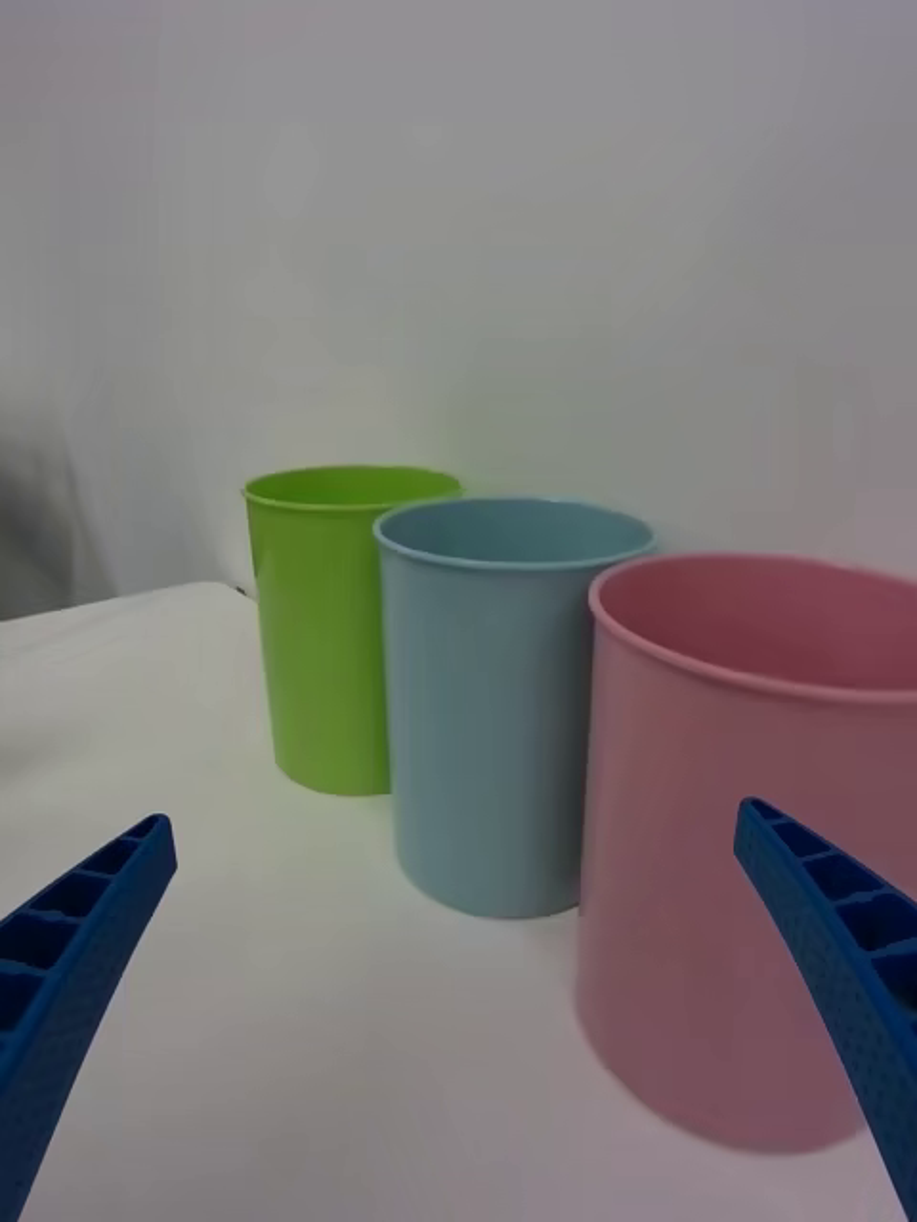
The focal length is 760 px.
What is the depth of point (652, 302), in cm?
44.8
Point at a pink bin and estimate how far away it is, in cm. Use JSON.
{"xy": [692, 690], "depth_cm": 26.1}
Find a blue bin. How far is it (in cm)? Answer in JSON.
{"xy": [488, 638], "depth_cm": 37.8}
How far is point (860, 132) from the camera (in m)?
0.345
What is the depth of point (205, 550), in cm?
108.4
